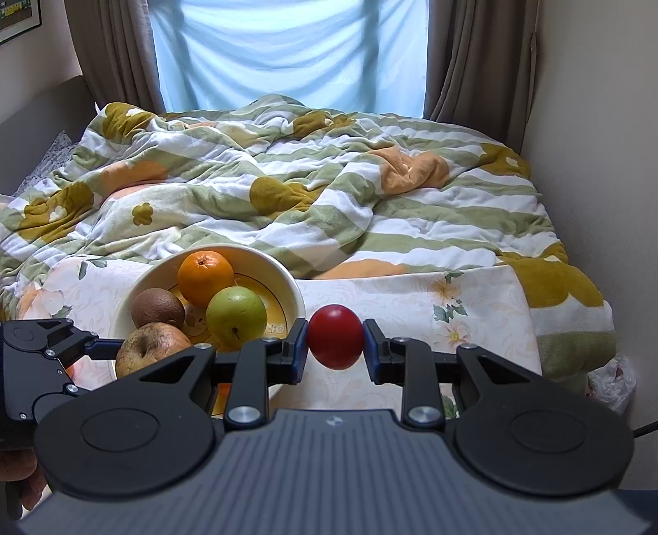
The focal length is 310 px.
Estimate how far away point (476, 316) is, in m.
0.283
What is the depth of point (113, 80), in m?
1.023
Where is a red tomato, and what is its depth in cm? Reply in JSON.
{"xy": [335, 336], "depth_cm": 12.3}
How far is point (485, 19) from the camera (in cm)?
79.5
